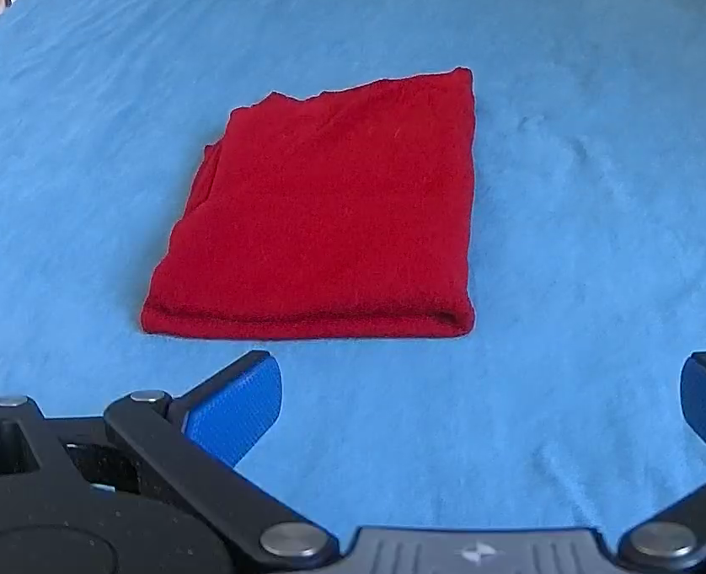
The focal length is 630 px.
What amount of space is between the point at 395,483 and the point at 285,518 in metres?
0.301

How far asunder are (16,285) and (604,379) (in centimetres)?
47.2

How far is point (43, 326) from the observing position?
462 millimetres

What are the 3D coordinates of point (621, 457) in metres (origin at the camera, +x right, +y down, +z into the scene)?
(0.157, 0.106, 0.344)

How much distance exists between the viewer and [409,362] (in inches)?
16.07

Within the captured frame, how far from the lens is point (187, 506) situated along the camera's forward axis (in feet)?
0.243

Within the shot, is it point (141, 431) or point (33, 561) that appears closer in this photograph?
point (33, 561)

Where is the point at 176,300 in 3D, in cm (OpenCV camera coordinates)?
(-12.9, 1.1, 44.5)

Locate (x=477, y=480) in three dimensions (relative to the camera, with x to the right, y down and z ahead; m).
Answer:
(0.069, 0.113, 0.350)

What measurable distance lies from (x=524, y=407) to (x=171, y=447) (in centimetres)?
32.5

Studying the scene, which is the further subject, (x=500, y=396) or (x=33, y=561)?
(x=500, y=396)

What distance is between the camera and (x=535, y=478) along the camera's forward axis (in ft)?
1.132

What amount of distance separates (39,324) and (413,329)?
0.299 metres

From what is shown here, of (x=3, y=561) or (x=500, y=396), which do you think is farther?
(x=500, y=396)

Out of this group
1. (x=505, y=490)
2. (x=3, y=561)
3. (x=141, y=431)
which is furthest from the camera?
(x=505, y=490)

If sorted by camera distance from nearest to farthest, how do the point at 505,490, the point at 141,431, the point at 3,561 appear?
the point at 3,561 < the point at 141,431 < the point at 505,490

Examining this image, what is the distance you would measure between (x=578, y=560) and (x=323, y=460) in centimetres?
32.6

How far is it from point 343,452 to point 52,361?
0.776ft

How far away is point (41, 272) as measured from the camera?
0.500 meters

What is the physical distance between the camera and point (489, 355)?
40.5 centimetres

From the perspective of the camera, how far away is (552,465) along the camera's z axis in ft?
1.146

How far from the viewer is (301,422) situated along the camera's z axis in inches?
15.31

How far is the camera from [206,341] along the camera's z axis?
435 millimetres
